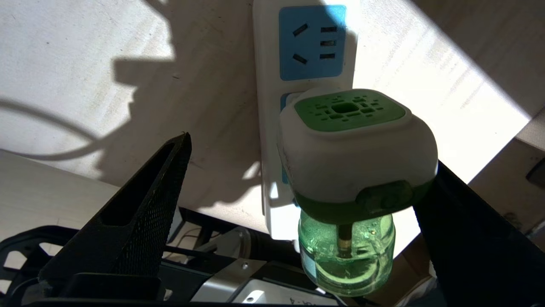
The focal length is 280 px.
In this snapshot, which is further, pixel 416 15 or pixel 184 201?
pixel 184 201

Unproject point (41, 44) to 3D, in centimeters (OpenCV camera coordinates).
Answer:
(-11.4, -5.6, 13.7)

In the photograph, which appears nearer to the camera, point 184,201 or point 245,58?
point 245,58

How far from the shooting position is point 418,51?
0.593 ft

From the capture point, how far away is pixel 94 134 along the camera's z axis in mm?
165

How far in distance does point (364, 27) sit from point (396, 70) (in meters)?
0.039

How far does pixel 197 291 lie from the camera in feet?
1.271

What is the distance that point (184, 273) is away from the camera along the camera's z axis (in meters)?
0.366

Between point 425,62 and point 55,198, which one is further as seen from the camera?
point 55,198

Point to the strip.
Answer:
[266, 85]

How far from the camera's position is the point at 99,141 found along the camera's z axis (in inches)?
6.61

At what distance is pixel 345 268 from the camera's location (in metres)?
0.118

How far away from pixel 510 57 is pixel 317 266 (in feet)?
0.679

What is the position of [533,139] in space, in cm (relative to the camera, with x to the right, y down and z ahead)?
(21.5, -1.4, 22.4)

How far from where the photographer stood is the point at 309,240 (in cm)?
12.0

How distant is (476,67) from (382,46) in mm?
79

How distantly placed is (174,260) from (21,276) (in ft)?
0.535

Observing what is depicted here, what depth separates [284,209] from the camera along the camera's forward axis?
192 mm
